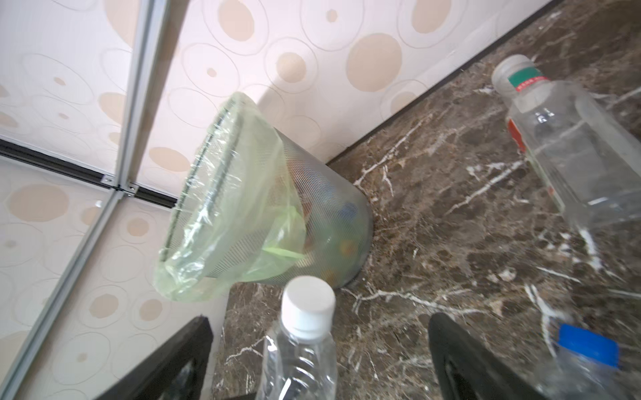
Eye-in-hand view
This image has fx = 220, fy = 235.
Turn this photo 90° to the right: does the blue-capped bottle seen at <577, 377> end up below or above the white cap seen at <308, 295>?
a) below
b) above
a

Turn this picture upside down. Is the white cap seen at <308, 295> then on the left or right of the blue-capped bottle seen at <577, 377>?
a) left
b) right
b

